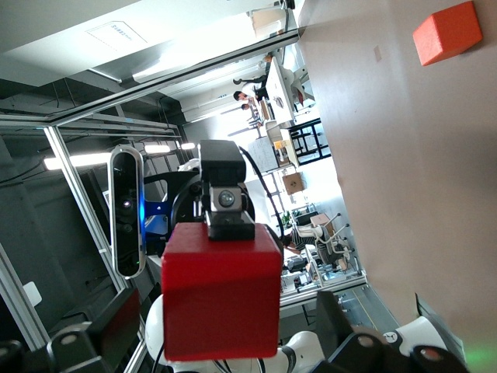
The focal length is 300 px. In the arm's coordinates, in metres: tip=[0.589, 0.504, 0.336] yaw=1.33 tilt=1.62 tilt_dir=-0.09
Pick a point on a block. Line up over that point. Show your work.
Block: pixel (222, 292)
Spot straight below the gripper: right of the picture
Offset right in the picture ≈ -0.024 m
Offset up in the picture ≈ 0.030 m
Picture right, in the arm's axes = (cos(yaw), sin(yaw)) = (cos(1.33), sin(1.33)) = (0.238, 0.971)
Picture up, in the arm's axes = (-sin(yaw), cos(yaw)) = (-0.971, 0.238)
Move = offset right * picture right + offset up * picture up = -0.024 * (0.238, 0.971) + 0.030 * (-0.971, 0.238) = (-0.035, -0.016) m
New position = tip + move = (0.589, 0.504) + (-0.035, -0.016) = (0.554, 0.488) m
Length of the move = sqrt((-0.035)^2 + (-0.016)^2) = 0.038 m
Lined up to begin with (within 0.02 m)? 0.038 >= 0.02, so no
